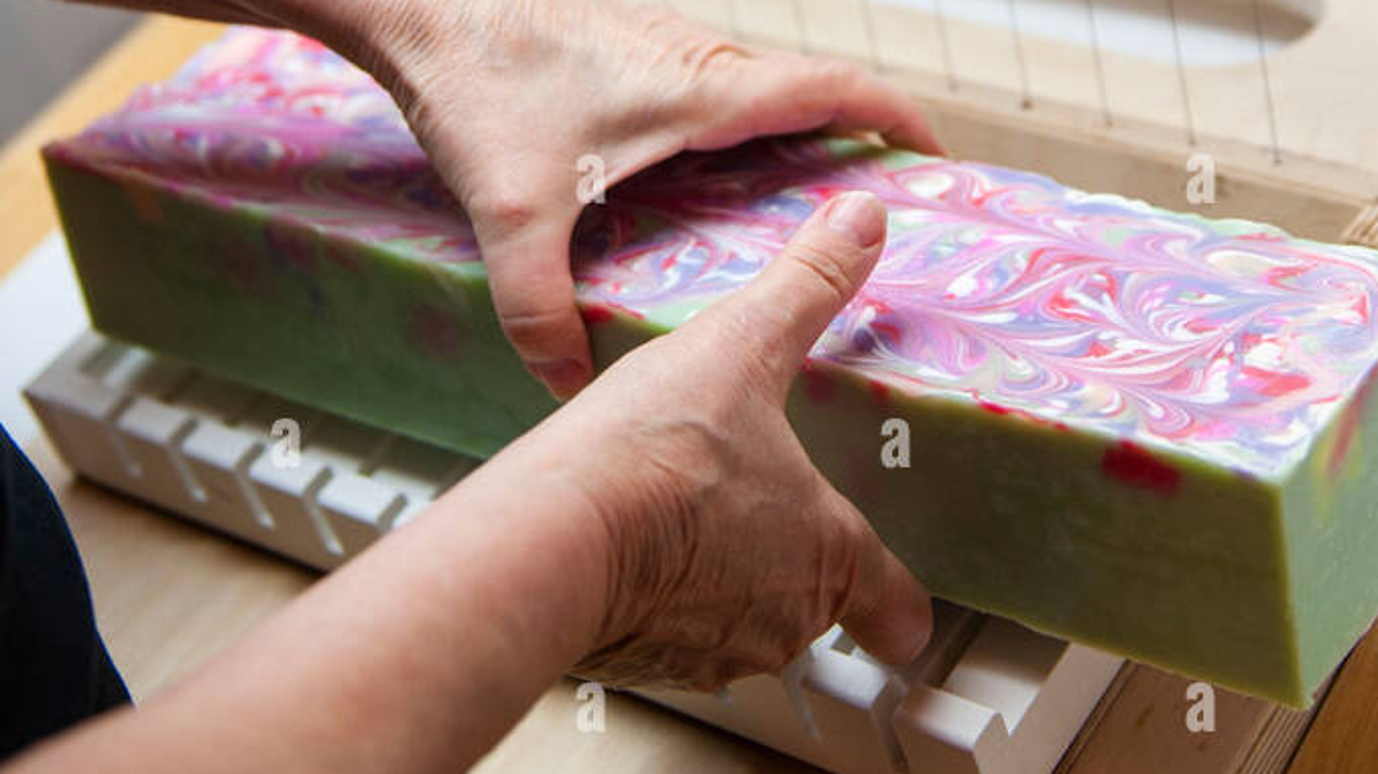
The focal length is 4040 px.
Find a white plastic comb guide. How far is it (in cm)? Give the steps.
Location: (383, 480)
Endpoints: (27, 387), (1059, 758)
Span in the image = √((1059 - 27)² + (758 - 387)²) = 1097 px
True span ≈ 25.7 cm
Distance = focal length · true span / span in the image = 4040 · 25.7 / 1097 = 94.6 cm
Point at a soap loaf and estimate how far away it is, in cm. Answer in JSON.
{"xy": [927, 395], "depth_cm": 82.6}
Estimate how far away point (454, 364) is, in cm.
92.7
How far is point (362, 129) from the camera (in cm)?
97.0
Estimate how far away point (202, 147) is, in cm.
97.0
